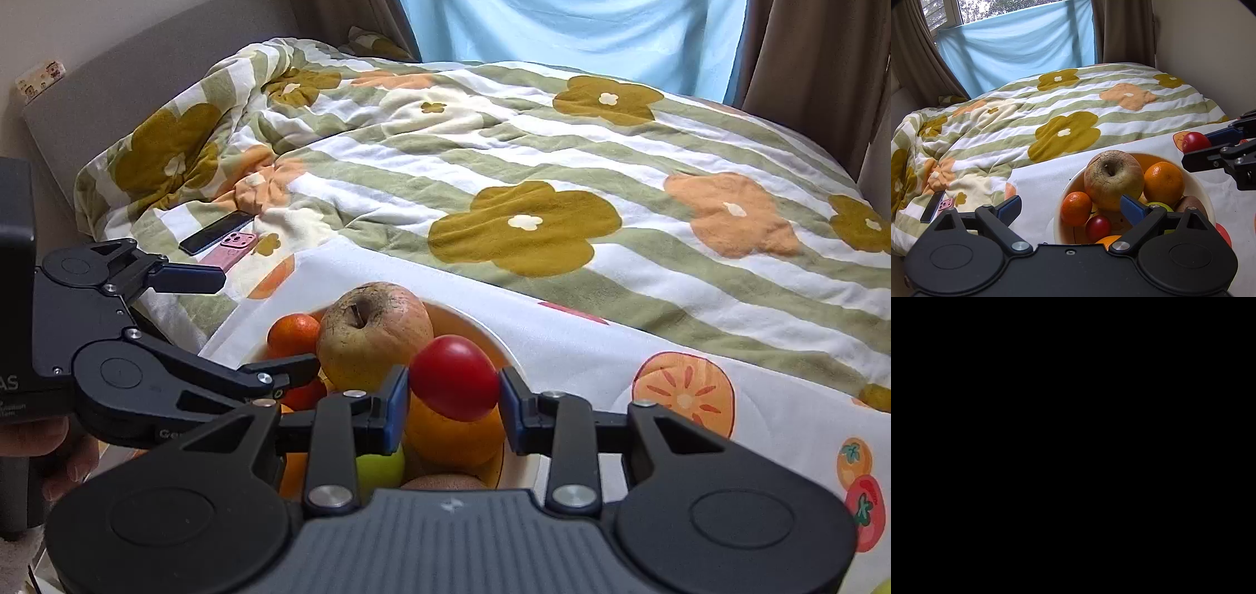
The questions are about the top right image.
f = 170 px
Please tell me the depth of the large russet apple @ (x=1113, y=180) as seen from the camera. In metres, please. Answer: 0.172 m from the camera.
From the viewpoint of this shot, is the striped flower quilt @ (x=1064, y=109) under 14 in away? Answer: No.
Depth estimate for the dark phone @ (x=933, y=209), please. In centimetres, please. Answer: Depth: 45.4 cm.
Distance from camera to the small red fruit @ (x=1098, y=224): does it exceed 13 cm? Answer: Yes.
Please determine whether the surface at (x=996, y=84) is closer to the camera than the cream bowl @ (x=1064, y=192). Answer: No.
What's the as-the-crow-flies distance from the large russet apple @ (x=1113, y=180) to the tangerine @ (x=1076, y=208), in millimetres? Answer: About 48 mm.
